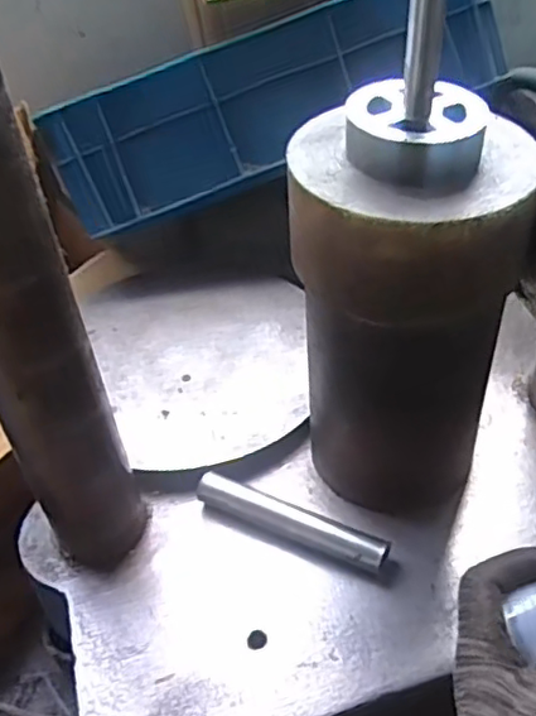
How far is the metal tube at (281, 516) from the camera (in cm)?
52.9
